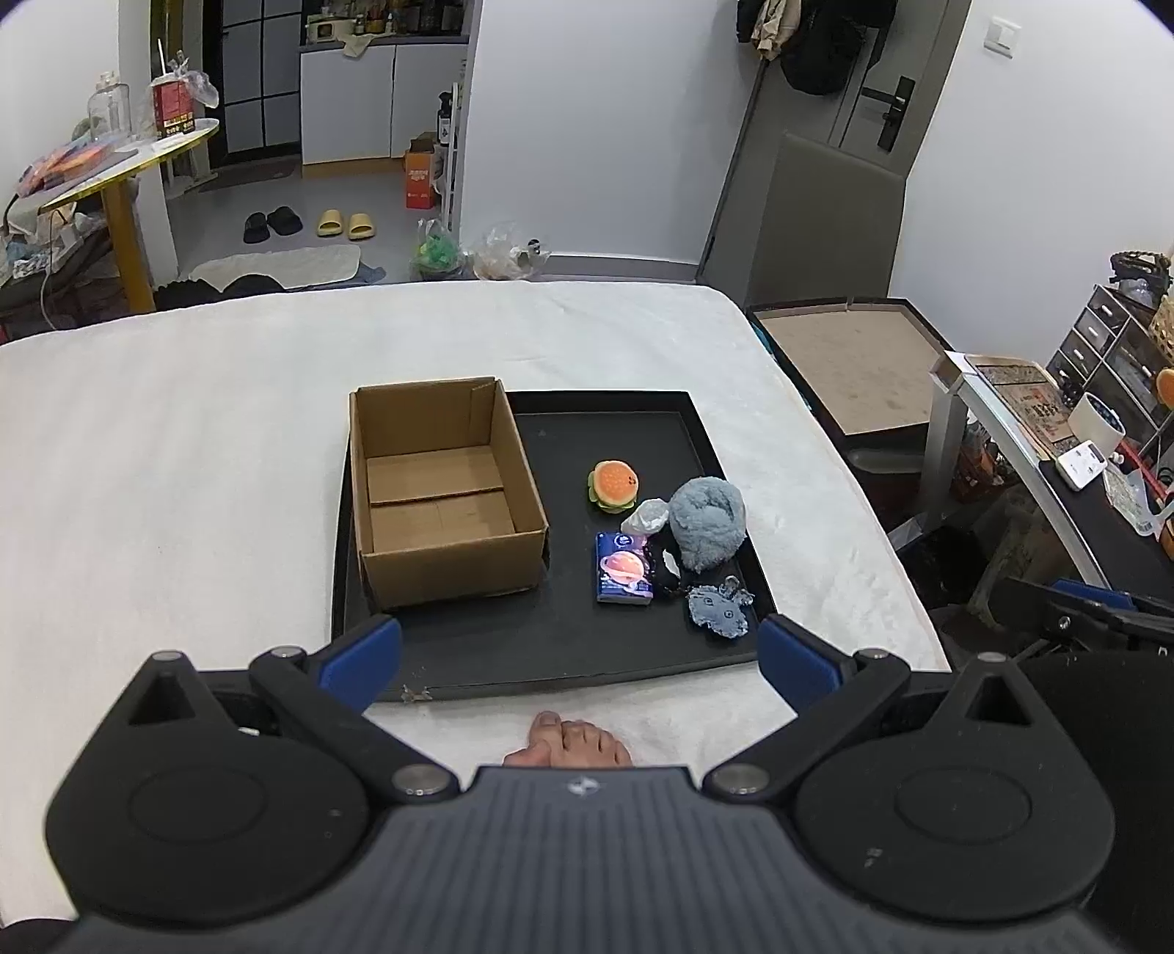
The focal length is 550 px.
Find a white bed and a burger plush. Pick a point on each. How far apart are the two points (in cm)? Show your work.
White bed: at (184, 456), depth ~ 52.7 cm
Burger plush: at (614, 484), depth ~ 56.2 cm
Offset across the image ~ 50.8 cm
Depth offset = 56.2 - 52.7 = 3.5 cm
Total distance = sqrt(offset across the image**2 + depth offset**2) = sqrt(50.8**2 + 3.5**2) = 50.9 cm
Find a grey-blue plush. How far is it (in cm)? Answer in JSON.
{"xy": [707, 522], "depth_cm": 50.4}
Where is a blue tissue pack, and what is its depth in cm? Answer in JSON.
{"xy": [624, 566], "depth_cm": 49.9}
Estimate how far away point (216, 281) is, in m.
1.46
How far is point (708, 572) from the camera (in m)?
0.53
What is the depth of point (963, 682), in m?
0.07
